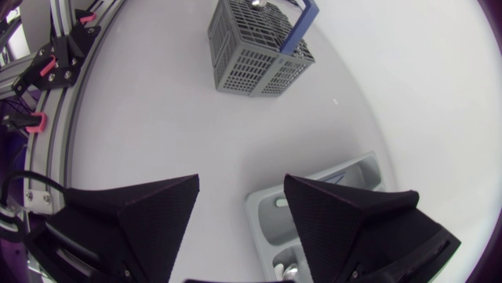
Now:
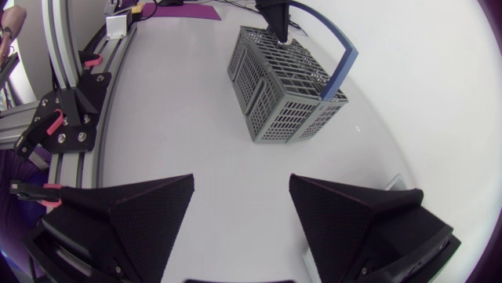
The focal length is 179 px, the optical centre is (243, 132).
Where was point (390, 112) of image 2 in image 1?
[375, 96]
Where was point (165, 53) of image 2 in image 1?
[154, 12]
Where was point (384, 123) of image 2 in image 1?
[369, 105]
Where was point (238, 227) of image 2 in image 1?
[185, 163]
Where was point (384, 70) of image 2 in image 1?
[375, 53]
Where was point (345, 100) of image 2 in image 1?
[311, 59]
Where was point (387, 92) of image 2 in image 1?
[375, 75]
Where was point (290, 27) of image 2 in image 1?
[287, 2]
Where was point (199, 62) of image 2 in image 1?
[183, 21]
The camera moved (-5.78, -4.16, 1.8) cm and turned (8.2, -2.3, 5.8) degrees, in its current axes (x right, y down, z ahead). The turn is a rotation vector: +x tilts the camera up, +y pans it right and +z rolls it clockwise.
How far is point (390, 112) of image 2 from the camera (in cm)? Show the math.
In image 1: (375, 96)
Lens distortion: too large to triangulate
Depth by eye ≈ 55.8 cm
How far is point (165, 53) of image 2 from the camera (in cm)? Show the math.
In image 1: (154, 12)
Lens distortion: too large to triangulate
Depth by eye ≈ 38.9 cm
